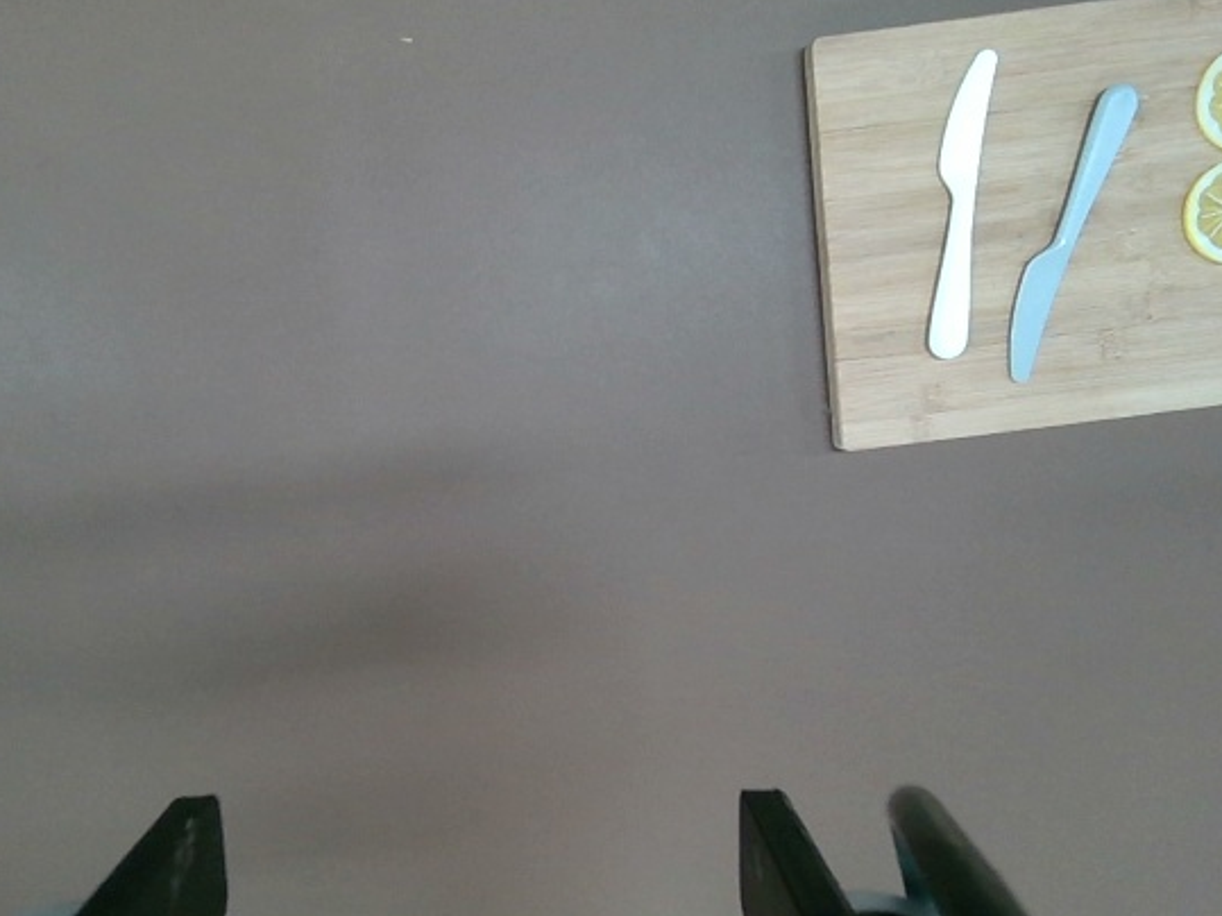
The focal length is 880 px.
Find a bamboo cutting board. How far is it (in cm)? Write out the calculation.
Position in the image: (896, 348)
Edges: (1021, 13), (1070, 422)
Size in pixels = √((1070 - 1021)² + (422 - 13)²) = 412 px
Actual size ≈ 23.8 cm
Depth = focal length · actual size / size in pixels = 880 · 23.8 / 412 = 50.8 cm
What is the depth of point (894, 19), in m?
0.504
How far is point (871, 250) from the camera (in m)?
0.511
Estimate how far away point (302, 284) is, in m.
0.523
